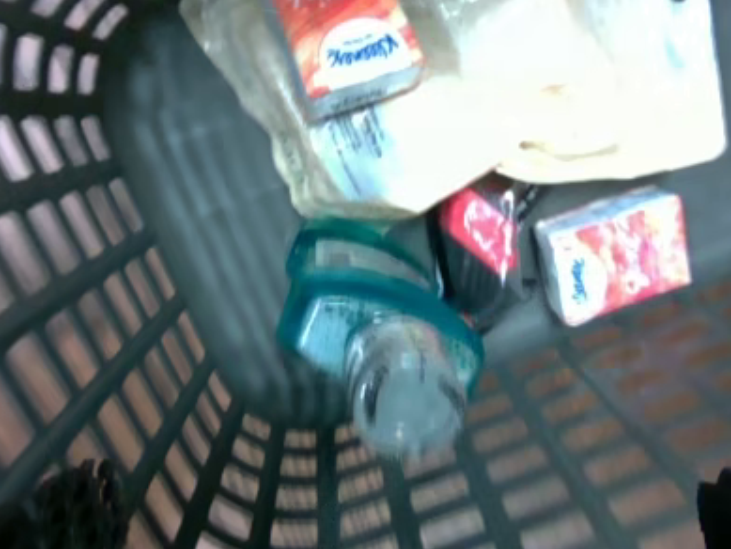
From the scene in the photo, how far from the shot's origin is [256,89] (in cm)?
29.2

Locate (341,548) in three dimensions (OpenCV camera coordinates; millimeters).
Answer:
(-10, 115, 254)

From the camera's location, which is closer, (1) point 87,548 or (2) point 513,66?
(1) point 87,548

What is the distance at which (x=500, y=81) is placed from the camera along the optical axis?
27.7 centimetres

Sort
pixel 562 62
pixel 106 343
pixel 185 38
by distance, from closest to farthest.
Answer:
pixel 106 343 → pixel 562 62 → pixel 185 38

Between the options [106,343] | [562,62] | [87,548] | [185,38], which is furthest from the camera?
[185,38]

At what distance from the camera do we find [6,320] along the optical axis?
192 millimetres

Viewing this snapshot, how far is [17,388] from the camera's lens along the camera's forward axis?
0.187 metres

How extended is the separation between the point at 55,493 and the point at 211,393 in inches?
8.99

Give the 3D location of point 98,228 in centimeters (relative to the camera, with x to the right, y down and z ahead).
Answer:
(-11.1, -1.9, 26.1)

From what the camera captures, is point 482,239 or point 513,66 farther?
point 482,239

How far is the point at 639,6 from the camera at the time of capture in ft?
0.891

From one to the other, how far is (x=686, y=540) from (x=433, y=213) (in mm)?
185

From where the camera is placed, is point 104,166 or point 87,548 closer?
point 87,548

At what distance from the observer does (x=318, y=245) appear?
267 mm

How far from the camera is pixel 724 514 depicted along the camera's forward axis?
0.279ft

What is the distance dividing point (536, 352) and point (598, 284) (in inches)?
2.00

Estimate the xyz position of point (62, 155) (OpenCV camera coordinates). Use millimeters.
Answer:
(-121, -48, 253)

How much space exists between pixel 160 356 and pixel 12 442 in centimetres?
9.8

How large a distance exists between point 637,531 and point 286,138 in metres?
0.225

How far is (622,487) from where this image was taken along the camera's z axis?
23.0 cm

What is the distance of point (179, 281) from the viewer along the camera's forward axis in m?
0.315

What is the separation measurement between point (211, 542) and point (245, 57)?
0.209 meters
